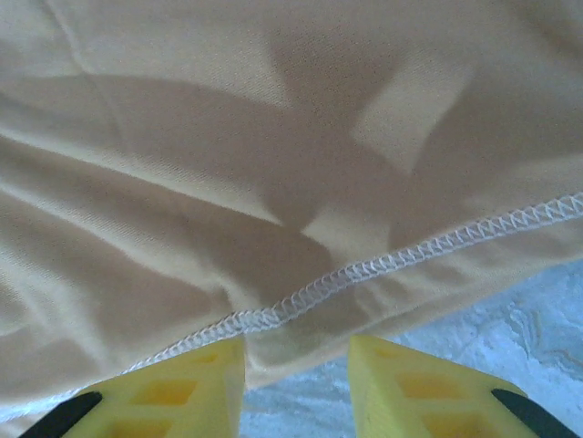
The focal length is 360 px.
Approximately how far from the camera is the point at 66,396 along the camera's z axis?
0.378 ft

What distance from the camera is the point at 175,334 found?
0.110m

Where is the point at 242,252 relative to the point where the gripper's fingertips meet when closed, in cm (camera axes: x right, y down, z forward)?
(-1.5, -2.6, 0.9)

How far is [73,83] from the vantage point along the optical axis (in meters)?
0.088

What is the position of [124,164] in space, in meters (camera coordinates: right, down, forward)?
(-0.045, -0.015, 0.094)

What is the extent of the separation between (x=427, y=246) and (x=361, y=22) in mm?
62

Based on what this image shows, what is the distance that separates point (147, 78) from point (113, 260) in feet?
0.169

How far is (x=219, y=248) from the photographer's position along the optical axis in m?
0.102

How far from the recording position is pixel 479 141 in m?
0.093

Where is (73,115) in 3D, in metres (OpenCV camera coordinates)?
(-0.056, -0.027, 0.090)

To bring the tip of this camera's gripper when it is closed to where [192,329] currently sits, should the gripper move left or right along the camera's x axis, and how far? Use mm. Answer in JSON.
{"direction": "left", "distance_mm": 32}

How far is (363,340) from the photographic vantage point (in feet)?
0.282

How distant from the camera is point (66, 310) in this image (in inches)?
4.21

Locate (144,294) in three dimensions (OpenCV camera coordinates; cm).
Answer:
(-4.4, 2.2, 10.5)

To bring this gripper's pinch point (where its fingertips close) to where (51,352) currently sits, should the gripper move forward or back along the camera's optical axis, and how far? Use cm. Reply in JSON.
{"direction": "forward", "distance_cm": 1.8}

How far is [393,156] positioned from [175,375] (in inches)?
2.89

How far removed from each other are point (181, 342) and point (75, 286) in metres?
0.036

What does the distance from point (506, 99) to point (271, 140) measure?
6.1cm

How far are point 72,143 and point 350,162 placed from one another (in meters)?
0.073

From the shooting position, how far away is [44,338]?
10.9 centimetres

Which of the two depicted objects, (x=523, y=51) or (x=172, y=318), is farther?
(x=172, y=318)

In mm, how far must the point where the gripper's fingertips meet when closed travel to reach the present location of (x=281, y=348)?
19

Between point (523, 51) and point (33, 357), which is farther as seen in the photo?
point (33, 357)

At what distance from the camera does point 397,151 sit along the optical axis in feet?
0.308
